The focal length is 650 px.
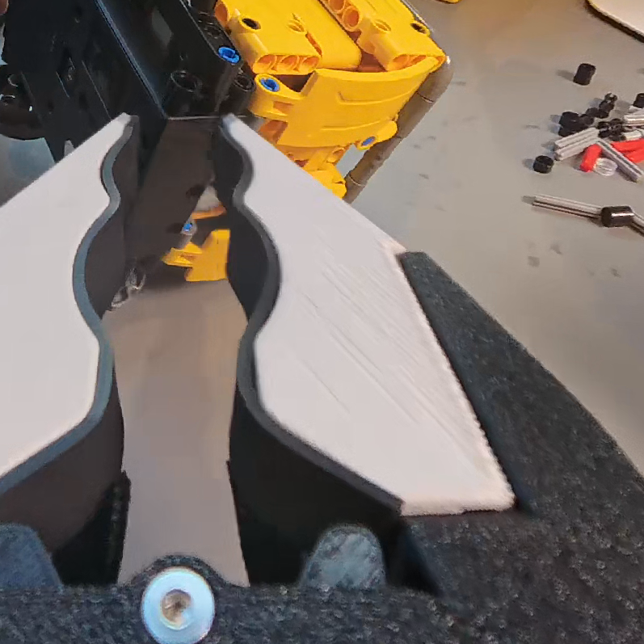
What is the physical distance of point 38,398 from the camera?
0.233 feet

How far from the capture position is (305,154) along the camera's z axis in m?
0.179

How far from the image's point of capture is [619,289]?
25.5 centimetres

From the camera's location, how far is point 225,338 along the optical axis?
0.727 ft

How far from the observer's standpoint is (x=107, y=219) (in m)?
0.096

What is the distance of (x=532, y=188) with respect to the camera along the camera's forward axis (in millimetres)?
283

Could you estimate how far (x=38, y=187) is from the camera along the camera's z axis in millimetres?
98
